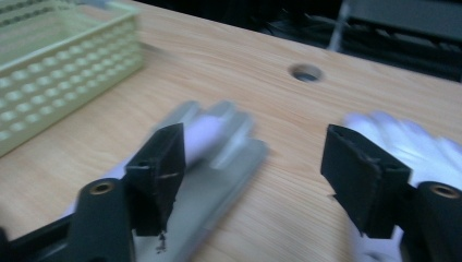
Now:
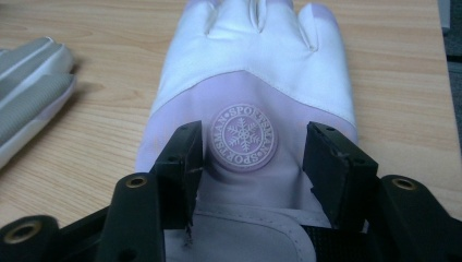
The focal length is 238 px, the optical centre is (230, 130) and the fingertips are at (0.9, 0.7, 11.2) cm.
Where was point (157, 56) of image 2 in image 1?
[313, 137]
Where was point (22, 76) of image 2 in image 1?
[230, 134]
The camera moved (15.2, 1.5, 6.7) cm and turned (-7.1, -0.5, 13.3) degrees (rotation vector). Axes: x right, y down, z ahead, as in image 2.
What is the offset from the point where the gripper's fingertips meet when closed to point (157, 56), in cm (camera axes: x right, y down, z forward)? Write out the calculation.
Same point in image 1: (313, 137)
Lens distortion: small
Without the rotation = (313, 137) rotated by (7.1, 0.5, -13.3) degrees = (312, 88)
Parallax in x = 312 − 157 = 155 px
Pixels from centre = 312 − 230 = 82 px
Depth = (focal length × move right − pixels from centre × move ahead) / parallax = (238 × 15.2 − 82 × 6.7) / 155 = (3617.6 − 549.4) / 155 = 3068.2 / 155 = 19.8 cm
Right of the camera = (x − centre x) × depth / focal length = (157 − 230) × 19.8 / 238 = -6.1 cm
Down from the camera = (y − centre y) × depth / focal length = (56 − 130) × 19.8 / 238 = -6.2 cm
Offset = (right, down, depth) − fingertips = (-6.1, -6.2, 19.8) − (0.9, 0.7, 11.2) = (-7.0, -6.9, 8.6) cm
Between the fingers? no
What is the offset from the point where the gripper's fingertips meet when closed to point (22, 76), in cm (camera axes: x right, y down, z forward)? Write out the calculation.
Same point in image 1: (230, 134)
Lens distortion: small
Without the rotation = (230, 134) rotated by (7.1, 0.5, -13.3) degrees = (230, 104)
Parallax in x = 230 − 22 = 208 px
Pixels from centre = 230 − 230 = 0 px
Depth = (focal length × move right − pixels from centre × move ahead) / parallax = (238 × 15.2 − 0 × 6.7) / 208 = (3617.6 − 0) / 208 = 3617.6 / 208 = 17.4 cm
Right of the camera ≈ -15.4 cm
Down from the camera ≈ -4.0 cm
Offset = (right, down, depth) − fingertips = (-15.4, -4.0, 17.4) − (0.9, 0.7, 11.2) = (-16.3, -4.7, 6.2) cm
Between the fingers? no
